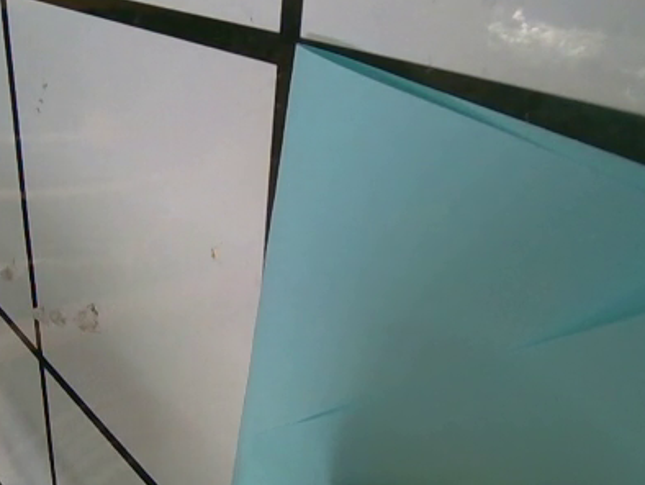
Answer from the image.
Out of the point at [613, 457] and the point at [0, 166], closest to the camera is the point at [613, 457].
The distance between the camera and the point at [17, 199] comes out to 0.17 m.
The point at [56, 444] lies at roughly 0.19 m from the camera.
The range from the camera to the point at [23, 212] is 0.17 m.
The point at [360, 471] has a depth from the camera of 0.09 m.
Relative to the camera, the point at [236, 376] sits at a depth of 0.11 m.
